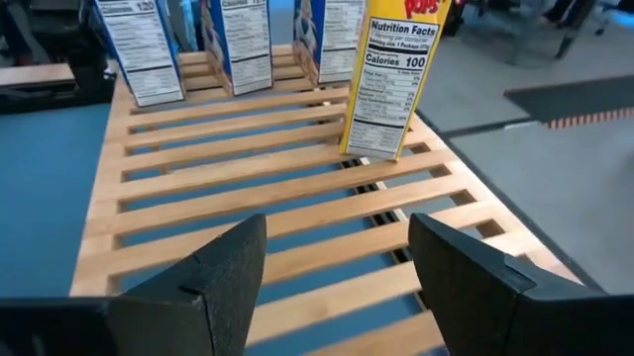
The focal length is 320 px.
Determine the left-right offset of the slats from the fingertips.
Options: 5.2cm to the left | 5.2cm to the right
Answer: 5.2cm to the left
Tell me the gap between the fingertips and the yellow box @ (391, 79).
Options: 11.0cm | 19.5cm
Answer: 11.0cm
Can you tell how far the slats is from the camera?
Options: 125.1cm | 20.2cm | 37.0cm | 68.1cm
Answer: 20.2cm
